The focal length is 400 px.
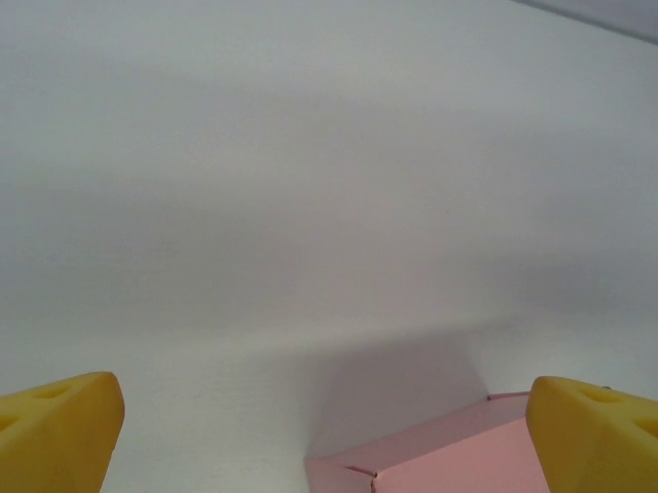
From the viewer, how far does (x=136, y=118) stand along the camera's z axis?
29.1 centimetres

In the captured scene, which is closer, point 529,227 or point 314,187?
point 314,187

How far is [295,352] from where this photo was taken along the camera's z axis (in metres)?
0.27

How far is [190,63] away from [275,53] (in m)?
0.07

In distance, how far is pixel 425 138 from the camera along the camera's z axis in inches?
14.82

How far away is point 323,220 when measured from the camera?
1.019 ft

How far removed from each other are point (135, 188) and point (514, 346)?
313mm

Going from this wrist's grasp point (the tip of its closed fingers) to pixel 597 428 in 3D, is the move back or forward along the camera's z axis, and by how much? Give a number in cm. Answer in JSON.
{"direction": "back", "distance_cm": 2.1}

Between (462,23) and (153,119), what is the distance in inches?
14.47

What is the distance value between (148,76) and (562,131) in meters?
0.43

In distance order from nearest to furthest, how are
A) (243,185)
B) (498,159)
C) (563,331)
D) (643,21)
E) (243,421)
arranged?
(243,421)
(243,185)
(563,331)
(498,159)
(643,21)

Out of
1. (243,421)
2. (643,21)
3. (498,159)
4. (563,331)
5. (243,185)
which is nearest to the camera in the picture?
(243,421)

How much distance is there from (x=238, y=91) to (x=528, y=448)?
0.31 m

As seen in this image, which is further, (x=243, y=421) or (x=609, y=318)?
(x=609, y=318)

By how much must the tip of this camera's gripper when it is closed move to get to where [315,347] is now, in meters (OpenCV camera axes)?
(-0.009, 0.034, 0.181)

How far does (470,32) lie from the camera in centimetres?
45.9

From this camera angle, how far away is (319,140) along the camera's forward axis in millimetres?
336

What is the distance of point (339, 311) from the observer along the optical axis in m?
0.29

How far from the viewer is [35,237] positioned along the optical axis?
0.24 m

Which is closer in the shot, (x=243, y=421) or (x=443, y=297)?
(x=243, y=421)

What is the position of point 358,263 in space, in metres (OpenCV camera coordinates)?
(0.025, 0.013, 0.307)

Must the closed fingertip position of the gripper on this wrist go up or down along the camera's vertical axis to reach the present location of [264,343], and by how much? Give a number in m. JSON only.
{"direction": "down", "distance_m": 0.029}

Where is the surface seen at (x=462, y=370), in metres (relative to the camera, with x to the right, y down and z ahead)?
(0.103, 0.093, 0.303)

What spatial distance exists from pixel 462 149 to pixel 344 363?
0.779ft

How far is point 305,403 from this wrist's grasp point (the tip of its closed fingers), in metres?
0.18

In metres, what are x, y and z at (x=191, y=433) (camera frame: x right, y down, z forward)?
(-0.078, 0.109, 0.233)

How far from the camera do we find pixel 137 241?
10.26 inches
